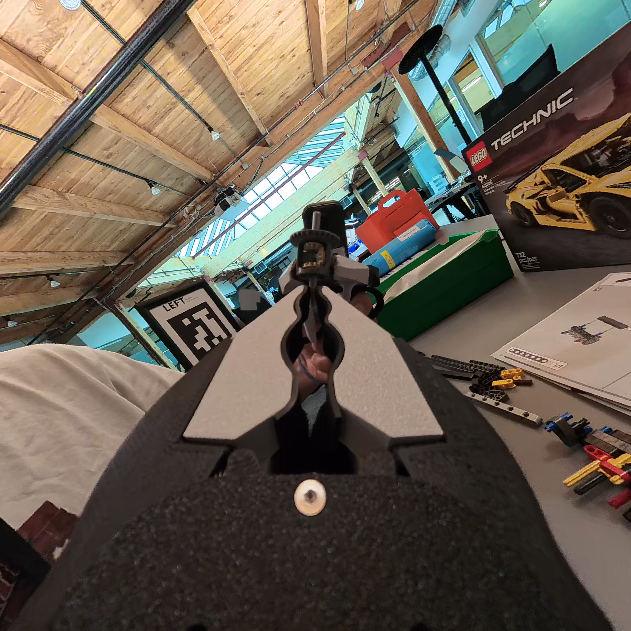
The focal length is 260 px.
<question>What distance is the surface at (498, 30) from the camera at?
a) 13.7 feet b) 6.7 feet c) 28.1 feet</question>
<answer>a) 13.7 feet</answer>
<question>Is the surface at (48, 472) nearer the camera than the surface at (527, 259), or is it the reverse?
a) the surface at (527, 259) b) the surface at (48, 472)</question>
<answer>b) the surface at (48, 472)</answer>
<question>What distance separates the surface at (254, 11) from the camera?
a) 9.1 feet b) 24.3 feet c) 14.9 feet</question>
<answer>a) 9.1 feet</answer>
<question>0.1 feet: is the surface at (344, 433) farther than that from the camera?
a) Yes b) No</question>
<answer>a) Yes</answer>
<question>From the camera, how far is the surface at (523, 18)?
a) 19.9 feet b) 12.5 feet c) 31.8 feet</question>
<answer>b) 12.5 feet</answer>
<question>What is the depth value of the surface at (66, 178)?
a) 5.3 feet b) 10.1 feet</question>
<answer>b) 10.1 feet</answer>
